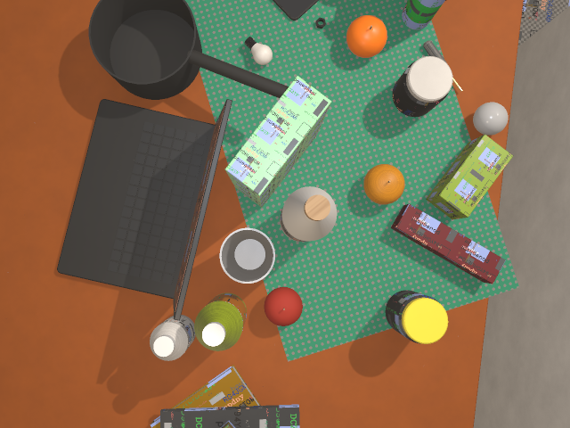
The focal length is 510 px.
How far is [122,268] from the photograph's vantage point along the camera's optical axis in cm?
86.8

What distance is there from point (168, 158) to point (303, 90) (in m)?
0.31

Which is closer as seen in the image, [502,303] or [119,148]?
[119,148]

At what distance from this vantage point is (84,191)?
87.5 centimetres

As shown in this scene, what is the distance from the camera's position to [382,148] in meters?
0.91

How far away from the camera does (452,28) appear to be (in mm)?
926

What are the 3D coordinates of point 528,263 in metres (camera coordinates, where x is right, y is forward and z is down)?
(0.531, 1.110, 0.108)

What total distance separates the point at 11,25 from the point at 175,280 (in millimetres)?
537

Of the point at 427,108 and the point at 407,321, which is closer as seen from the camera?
the point at 407,321

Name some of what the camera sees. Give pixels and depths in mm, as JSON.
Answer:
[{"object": "laptop", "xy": [142, 200], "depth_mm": 876}, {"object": "box", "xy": [448, 243], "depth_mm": 861}, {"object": "jar", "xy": [422, 86], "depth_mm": 815}]

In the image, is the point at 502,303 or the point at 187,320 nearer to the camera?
the point at 187,320

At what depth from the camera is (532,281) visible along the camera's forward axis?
42.70 inches

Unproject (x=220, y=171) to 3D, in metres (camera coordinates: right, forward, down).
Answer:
(-0.114, 0.897, -0.075)

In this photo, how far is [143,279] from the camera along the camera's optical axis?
0.87 metres

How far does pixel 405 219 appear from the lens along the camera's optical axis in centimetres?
86.1

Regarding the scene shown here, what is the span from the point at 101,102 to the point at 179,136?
147 millimetres

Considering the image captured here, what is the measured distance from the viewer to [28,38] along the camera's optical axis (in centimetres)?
90.0

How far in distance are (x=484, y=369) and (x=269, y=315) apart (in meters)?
0.69
